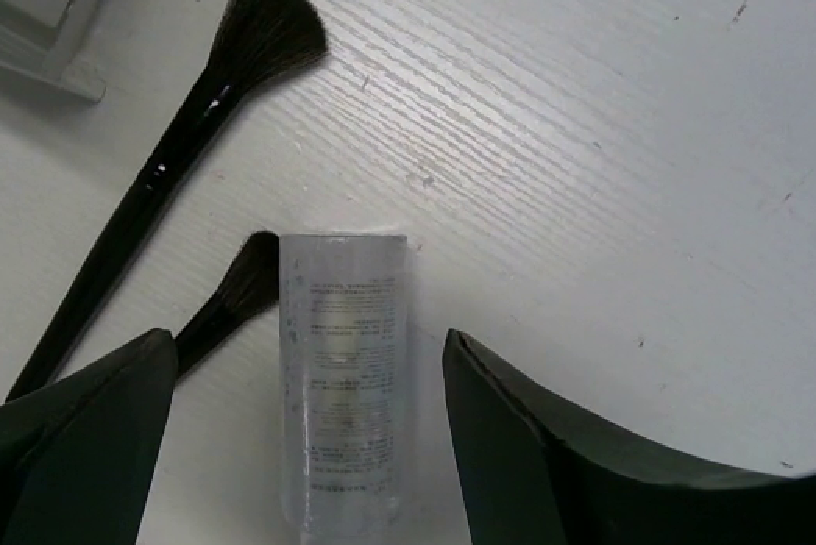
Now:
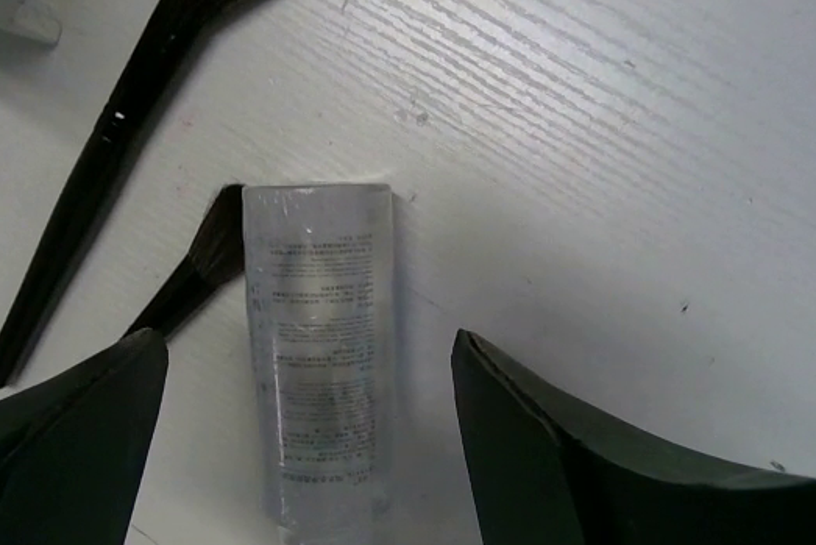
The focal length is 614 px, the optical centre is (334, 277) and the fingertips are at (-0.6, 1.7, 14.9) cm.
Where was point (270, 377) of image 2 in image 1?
[301, 399]
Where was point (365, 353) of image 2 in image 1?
[387, 378]
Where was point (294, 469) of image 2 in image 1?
[323, 480]
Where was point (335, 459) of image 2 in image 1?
[360, 471]
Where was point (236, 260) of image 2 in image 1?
[264, 297]
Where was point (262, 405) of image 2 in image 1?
[292, 424]
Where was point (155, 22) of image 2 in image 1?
[199, 89]
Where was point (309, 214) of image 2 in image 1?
[344, 260]
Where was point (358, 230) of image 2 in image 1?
[384, 274]
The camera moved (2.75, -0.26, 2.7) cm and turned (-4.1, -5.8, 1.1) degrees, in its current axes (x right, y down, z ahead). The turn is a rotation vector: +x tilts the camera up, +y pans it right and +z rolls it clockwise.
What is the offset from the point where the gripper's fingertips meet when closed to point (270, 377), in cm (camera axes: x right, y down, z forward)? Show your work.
In image 1: (301, 399)
Lens distortion: small
Corrected for the turn = (301, 399) rotated by (4.1, 5.8, -1.1) degrees = (365, 354)
Disparity in x = 365 - 270 = 95 px
Pixels from centre = 365 - 334 = 31 px
Depth = (focal length * move right - pixels from centre * move ahead) / disparity = (614 * 2.75 - 31 * 2.7) / 95 = (1688.5 - 83.7) / 95 = 1604.8 / 95 = 16.9 cm
Right of the camera = (x - centre x) * depth / focal length = (270 - 334) * 16.9 / 614 = -1.8 cm
Down from the camera = (y - centre y) * depth / focal length = (377 - 277) * 16.9 / 614 = 2.8 cm
Offset = (right, down, depth) - fingertips = (-1.8, 2.8, 16.9) - (-0.6, 1.7, 14.9) = (-1.2, 1.1, 2.0) cm
Would closing now pinch that exact spot? no
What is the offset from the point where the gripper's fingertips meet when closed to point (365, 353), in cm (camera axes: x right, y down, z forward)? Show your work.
In image 1: (387, 378)
Lens distortion: small
Corrected for the turn = (387, 378) rotated by (4.1, 5.8, -1.1) degrees = (451, 333)
Disparity in x = 451 - 365 = 86 px
Pixels from centre = 451 - 334 = 117 px
Depth = (focal length * move right - pixels from centre * move ahead) / disparity = (614 * 2.75 - 117 * 2.7) / 86 = (1688.5 - 315.9) / 86 = 1372.6 / 86 = 16.0 cm
Right of the camera = (x - centre x) * depth / focal length = (365 - 334) * 16.0 / 614 = 0.8 cm
Down from the camera = (y - centre y) * depth / focal length = (353 - 277) * 16.0 / 614 = 2.0 cm
Offset = (right, down, depth) - fingertips = (0.8, 2.0, 16.0) - (-0.6, 1.7, 14.9) = (1.4, 0.3, 1.1) cm
Would closing now pinch that exact spot? yes
